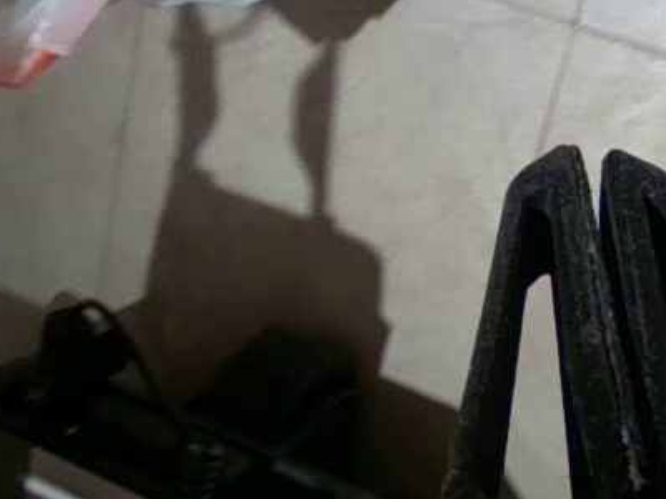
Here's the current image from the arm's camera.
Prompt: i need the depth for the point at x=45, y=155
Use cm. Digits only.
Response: 86.5

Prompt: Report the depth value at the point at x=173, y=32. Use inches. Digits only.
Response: 31.1

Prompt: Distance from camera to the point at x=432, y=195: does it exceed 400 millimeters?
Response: Yes

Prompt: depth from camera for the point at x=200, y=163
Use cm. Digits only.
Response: 80.0

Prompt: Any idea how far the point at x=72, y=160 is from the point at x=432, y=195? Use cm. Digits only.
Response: 29.6

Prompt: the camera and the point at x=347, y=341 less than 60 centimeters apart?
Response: No

